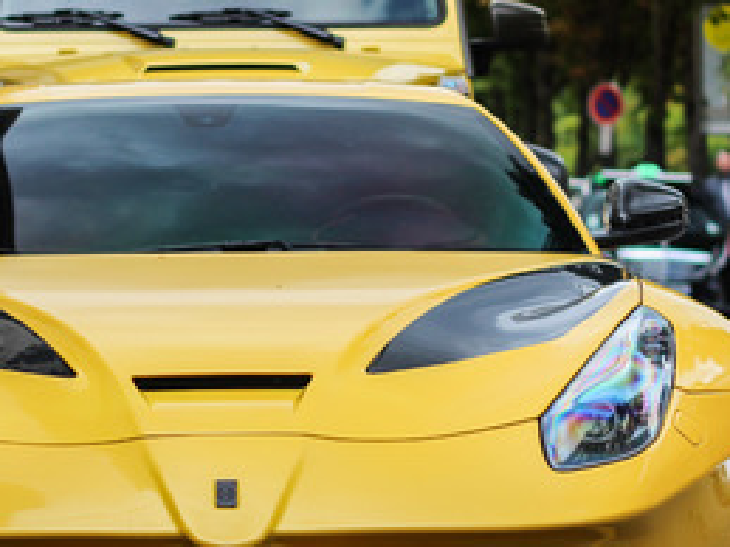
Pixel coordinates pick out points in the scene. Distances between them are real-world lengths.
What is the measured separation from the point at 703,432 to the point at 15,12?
20.2 feet

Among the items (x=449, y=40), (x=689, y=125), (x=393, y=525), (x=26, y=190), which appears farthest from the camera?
(x=689, y=125)

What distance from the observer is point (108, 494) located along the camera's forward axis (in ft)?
16.2

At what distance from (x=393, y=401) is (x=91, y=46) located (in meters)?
5.62

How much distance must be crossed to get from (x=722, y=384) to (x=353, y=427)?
840 millimetres

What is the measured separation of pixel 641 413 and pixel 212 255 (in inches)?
46.7

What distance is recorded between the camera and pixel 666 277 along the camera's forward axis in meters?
27.1

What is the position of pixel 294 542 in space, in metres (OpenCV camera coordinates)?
(-0.12, 0.47, 4.90)

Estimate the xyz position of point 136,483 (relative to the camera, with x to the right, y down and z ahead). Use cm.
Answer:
(-40, 37, 496)

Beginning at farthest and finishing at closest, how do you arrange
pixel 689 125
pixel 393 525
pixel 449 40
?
pixel 689 125 > pixel 449 40 > pixel 393 525

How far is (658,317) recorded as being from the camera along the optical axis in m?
5.66

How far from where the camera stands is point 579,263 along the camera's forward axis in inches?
239

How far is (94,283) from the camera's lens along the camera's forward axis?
573 cm

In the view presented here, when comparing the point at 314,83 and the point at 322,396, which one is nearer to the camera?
the point at 322,396

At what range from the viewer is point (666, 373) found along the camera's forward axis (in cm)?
545

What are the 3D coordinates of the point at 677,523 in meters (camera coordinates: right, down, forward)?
(0.57, 0.46, 5.20)

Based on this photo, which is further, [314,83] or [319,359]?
[314,83]

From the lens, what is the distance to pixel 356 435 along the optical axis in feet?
16.7

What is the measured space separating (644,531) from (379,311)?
0.72 m

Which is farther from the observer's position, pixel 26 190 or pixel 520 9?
pixel 520 9

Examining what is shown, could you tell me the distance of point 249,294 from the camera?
5625 mm

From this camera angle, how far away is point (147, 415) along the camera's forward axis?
16.8 ft

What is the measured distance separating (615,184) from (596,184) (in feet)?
86.1
